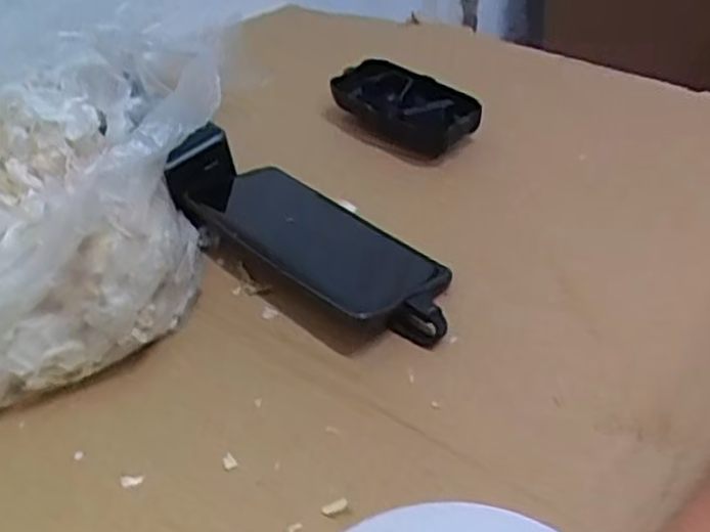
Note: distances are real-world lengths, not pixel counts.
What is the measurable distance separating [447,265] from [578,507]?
0.152 meters

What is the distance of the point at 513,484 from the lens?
0.329 m

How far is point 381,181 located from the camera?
50.7 centimetres

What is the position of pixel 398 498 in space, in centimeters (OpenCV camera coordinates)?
(1.9, 10.3, 33.1)

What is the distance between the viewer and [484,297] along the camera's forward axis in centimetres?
40.6

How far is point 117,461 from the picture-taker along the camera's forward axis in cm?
35.7

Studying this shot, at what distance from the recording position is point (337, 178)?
533mm

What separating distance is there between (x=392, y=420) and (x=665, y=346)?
141 millimetres

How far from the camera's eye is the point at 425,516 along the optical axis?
12.49 inches

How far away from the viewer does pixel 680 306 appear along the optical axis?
38.9 cm

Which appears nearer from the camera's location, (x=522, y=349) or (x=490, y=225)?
(x=522, y=349)

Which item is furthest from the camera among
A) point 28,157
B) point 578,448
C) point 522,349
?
point 28,157

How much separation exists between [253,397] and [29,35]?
13.26 inches

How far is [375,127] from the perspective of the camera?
509 millimetres

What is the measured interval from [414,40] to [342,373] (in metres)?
0.361

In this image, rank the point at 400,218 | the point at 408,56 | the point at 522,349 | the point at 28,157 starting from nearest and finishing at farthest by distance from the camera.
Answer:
1. the point at 522,349
2. the point at 28,157
3. the point at 400,218
4. the point at 408,56

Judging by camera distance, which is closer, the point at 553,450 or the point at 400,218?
the point at 553,450

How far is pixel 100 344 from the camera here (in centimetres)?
38.4

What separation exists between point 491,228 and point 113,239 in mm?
212

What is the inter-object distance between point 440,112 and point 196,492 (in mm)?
278

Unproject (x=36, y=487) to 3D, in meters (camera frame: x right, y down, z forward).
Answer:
(-0.150, 0.104, 0.352)

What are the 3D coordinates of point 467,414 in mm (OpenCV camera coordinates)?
(53, 71, 356)

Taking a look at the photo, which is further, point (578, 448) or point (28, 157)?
point (28, 157)
